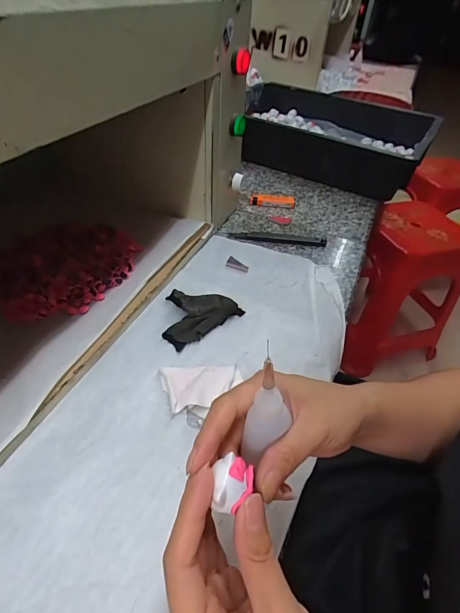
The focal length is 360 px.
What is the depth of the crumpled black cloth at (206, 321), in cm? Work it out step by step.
Edges: (162, 337), (245, 312)
True size ~ 9.9 cm
Size in the image = sqrt((245 - 162)**2 + (337 - 312)**2) = 87 px
Depth = focal length * true size / size in the image = 360 * 9.9 / 87 = 41.0 cm
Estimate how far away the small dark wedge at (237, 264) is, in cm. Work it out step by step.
Edges: (226, 261), (248, 268)
True size ~ 3.2 cm
Size in the image = sqrt((248 - 226)**2 + (268 - 261)**2) = 23 px
Depth = focal length * true size / size in the image = 360 * 3.2 / 23 = 50.1 cm
